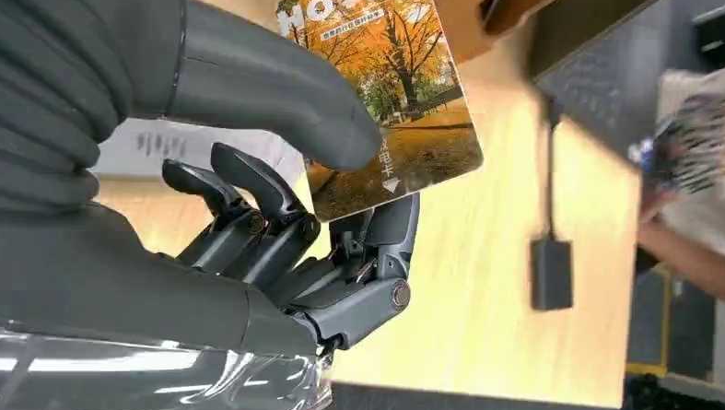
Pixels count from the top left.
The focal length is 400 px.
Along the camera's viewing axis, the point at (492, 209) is 382 mm out.
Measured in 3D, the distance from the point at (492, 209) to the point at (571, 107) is 167 mm.
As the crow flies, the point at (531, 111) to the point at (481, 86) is 78 mm.
